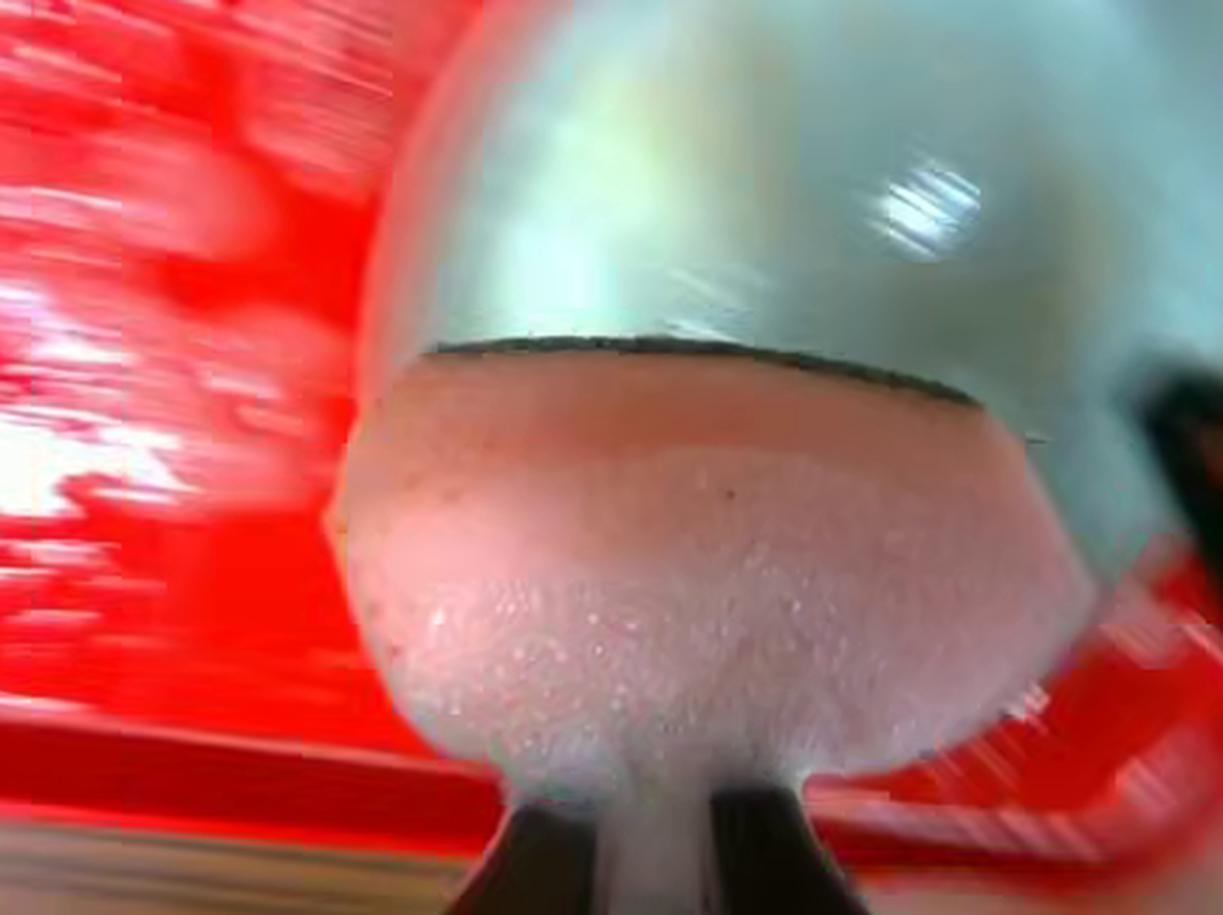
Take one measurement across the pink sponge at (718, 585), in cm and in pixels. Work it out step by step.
Actual size ~ 3.5 cm
Edges: (714, 359), (723, 774)
Size in the image = sqrt((723 - 714)**2 + (774 - 359)**2) = 415 px
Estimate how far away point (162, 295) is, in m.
0.164
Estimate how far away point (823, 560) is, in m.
0.072
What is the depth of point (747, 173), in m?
0.178
